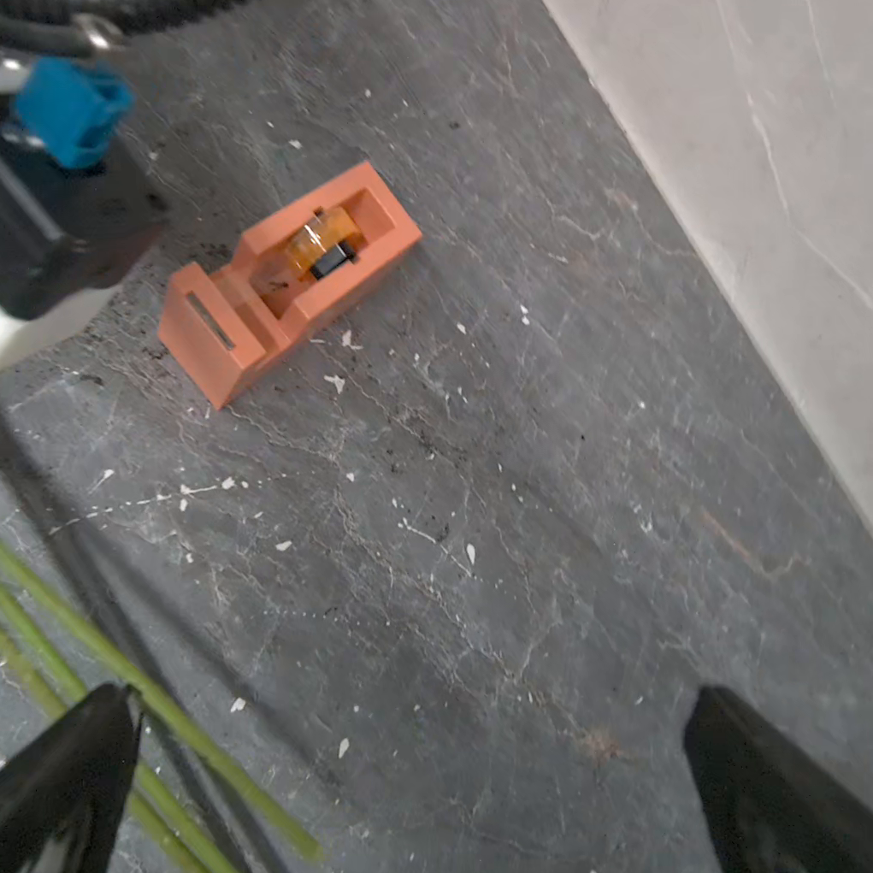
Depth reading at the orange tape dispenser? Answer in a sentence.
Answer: The depth is 24.9 centimeters.
